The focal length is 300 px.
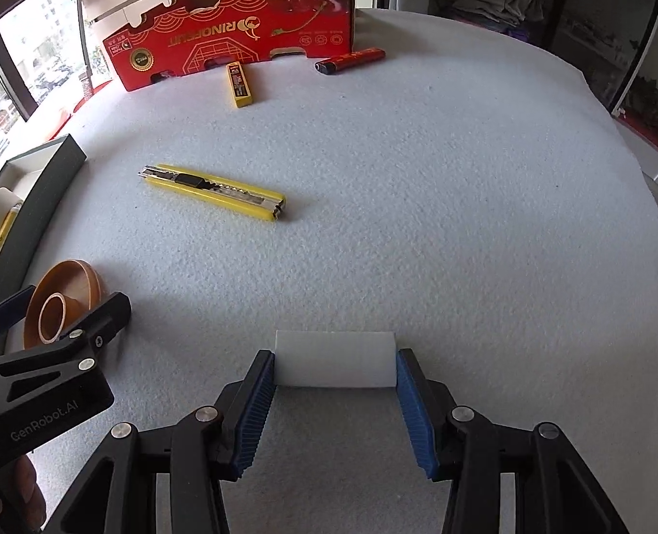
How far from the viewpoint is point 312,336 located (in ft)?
0.40

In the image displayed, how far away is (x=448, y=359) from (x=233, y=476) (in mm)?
102

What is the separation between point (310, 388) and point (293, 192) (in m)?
0.11

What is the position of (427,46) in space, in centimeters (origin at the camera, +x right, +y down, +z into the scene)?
(11.6, -26.9, 27.3)

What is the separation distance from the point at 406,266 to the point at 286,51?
266mm

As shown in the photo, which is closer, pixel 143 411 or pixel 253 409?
pixel 253 409

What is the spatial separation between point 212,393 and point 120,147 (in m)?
0.24

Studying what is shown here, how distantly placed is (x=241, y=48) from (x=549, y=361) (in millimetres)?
370

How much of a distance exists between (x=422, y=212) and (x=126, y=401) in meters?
0.19

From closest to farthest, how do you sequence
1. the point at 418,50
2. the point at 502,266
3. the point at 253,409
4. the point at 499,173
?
1. the point at 253,409
2. the point at 502,266
3. the point at 499,173
4. the point at 418,50

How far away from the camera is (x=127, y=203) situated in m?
0.18

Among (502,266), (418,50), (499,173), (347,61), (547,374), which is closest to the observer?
(547,374)

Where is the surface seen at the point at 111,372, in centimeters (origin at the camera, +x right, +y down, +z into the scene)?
(-12.0, 5.6, 12.3)

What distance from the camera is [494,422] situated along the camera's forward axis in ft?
0.35

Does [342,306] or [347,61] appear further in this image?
[347,61]

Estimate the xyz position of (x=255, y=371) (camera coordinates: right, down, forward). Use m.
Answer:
(-0.026, 0.036, 0.097)

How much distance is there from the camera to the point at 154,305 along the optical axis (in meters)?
0.14

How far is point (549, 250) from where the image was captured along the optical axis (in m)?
0.15

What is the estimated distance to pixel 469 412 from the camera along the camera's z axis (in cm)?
6.9

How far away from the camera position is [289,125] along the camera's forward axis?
0.20 m

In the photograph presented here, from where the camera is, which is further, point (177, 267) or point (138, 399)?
point (177, 267)

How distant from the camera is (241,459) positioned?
62 millimetres

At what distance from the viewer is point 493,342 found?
0.12 metres
